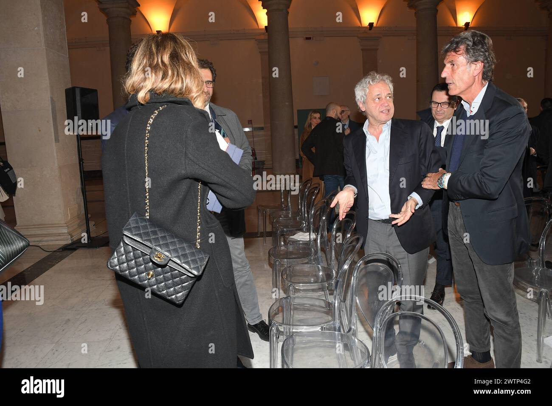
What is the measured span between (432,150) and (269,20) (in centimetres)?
810

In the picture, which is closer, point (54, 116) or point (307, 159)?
point (54, 116)

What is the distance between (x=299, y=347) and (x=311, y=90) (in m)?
13.1

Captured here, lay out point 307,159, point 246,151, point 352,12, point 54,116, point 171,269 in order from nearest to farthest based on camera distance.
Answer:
point 171,269
point 246,151
point 54,116
point 307,159
point 352,12

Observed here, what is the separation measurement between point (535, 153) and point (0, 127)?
14958 mm

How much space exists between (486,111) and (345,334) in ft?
4.17

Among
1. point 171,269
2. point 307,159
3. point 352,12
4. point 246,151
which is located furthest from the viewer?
point 352,12

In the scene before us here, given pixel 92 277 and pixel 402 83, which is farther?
pixel 402 83

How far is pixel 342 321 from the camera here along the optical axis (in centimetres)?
235

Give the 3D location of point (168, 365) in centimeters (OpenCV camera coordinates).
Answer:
(-38, 58, 153)

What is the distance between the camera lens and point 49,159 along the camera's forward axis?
586 centimetres

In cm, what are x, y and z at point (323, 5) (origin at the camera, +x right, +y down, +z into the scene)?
(156, -648, 1410)

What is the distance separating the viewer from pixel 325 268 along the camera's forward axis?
3291 mm

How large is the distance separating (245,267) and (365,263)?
34.0 inches

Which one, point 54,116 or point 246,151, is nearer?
point 246,151

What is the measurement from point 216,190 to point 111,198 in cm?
39

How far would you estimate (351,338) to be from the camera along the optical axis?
1988mm

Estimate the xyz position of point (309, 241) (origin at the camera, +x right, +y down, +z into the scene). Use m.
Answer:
(0.31, 0.36, 3.96)

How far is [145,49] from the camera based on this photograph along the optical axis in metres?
1.45

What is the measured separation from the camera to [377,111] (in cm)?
247

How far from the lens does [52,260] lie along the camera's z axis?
17.3ft

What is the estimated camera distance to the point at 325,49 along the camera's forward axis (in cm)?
1420

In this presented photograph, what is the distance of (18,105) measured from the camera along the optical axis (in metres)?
5.78
